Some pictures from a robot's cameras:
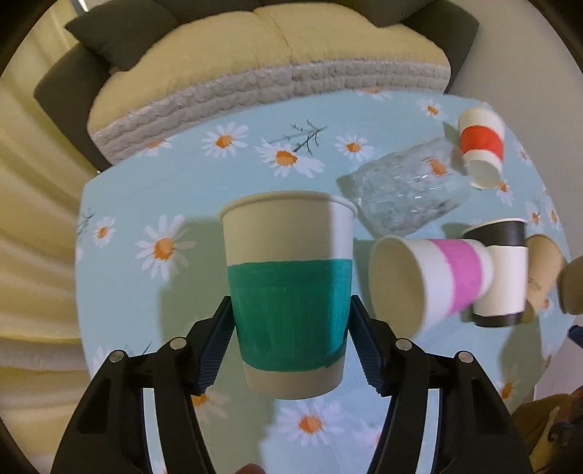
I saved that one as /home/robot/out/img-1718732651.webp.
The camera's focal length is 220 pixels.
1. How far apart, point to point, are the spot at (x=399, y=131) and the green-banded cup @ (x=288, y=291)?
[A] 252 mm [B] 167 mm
A
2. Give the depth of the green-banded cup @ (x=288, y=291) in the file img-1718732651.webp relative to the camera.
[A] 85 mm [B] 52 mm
A
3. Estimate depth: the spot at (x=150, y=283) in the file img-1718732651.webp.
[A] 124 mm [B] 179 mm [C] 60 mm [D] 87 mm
B
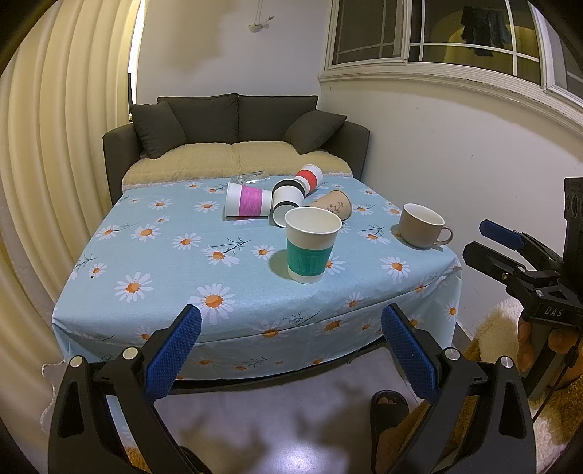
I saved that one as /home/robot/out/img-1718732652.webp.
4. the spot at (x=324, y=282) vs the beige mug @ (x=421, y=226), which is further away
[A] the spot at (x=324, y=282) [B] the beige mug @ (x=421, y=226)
B
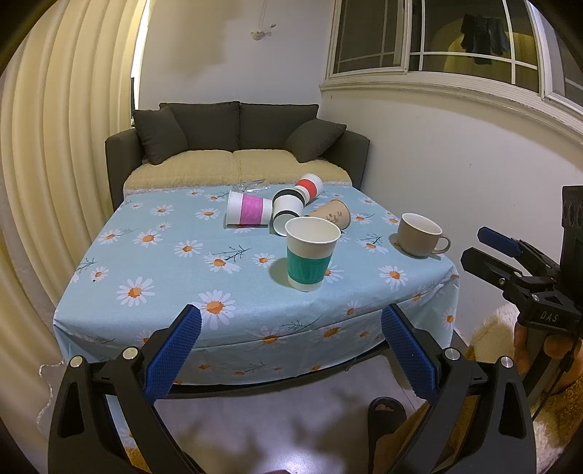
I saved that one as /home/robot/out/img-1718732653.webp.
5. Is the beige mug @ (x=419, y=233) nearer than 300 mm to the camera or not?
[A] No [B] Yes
A
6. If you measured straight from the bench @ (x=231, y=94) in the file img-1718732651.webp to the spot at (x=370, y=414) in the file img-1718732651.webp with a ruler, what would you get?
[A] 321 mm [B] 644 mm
B
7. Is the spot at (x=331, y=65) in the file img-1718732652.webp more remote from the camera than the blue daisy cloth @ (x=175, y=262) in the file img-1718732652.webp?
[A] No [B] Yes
B
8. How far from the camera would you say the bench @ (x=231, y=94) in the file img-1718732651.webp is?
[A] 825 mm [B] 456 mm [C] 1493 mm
B
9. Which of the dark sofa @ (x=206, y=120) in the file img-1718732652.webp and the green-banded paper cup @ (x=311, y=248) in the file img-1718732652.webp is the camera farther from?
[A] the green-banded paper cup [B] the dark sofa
B
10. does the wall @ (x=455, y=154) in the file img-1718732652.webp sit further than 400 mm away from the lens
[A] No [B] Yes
B
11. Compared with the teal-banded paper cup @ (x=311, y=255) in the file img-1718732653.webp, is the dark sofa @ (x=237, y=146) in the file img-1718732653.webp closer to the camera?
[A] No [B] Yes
A
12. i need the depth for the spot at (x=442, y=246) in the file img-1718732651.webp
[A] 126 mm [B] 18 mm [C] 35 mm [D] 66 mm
A
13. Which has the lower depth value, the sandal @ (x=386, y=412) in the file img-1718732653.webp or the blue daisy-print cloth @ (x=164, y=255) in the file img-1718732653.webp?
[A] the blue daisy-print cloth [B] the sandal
A
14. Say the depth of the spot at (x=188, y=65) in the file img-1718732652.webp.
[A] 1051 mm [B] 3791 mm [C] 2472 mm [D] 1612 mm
A
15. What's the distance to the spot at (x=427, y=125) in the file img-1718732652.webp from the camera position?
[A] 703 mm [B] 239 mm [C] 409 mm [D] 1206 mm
A
